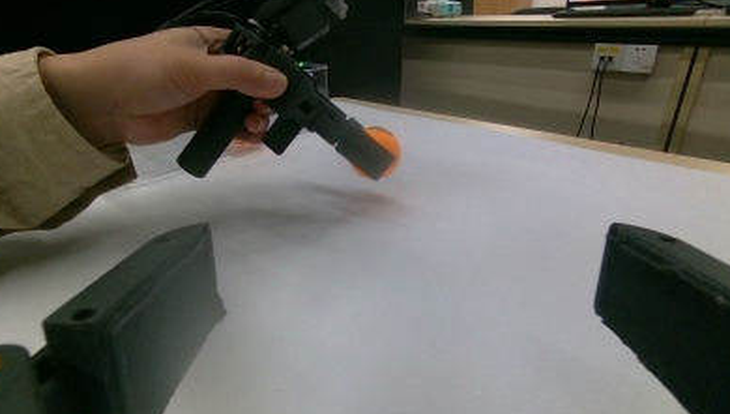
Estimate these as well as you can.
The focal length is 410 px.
Of the point at 332,311 and the point at 511,261, which lies nearer to the camera? Tell me briefly.
=> The point at 332,311, it seems.
